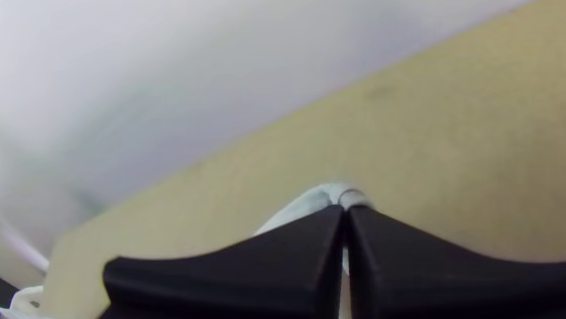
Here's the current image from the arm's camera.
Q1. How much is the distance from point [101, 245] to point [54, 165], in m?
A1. 0.244

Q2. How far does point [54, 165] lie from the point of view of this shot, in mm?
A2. 682

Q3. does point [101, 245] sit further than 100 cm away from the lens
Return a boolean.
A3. false

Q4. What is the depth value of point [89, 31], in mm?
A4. 457

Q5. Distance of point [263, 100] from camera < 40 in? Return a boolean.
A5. true

